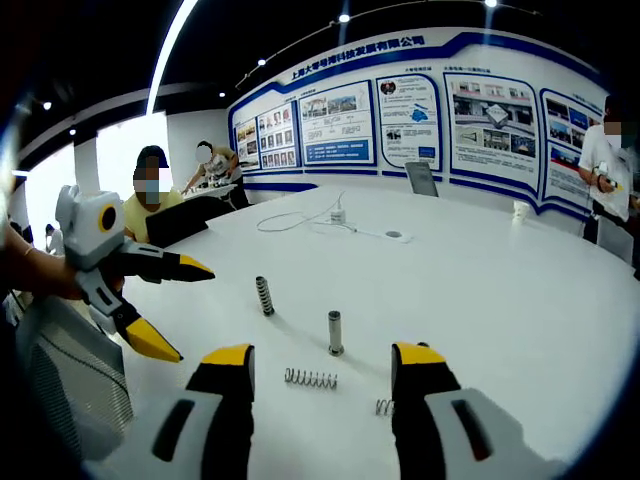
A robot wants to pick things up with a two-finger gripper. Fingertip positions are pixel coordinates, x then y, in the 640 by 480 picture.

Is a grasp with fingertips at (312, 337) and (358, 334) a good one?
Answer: Yes

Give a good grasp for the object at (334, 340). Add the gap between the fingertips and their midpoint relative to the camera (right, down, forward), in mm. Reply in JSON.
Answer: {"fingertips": [[326, 329], [344, 341]], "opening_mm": 26, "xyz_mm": [12, 89, 199]}

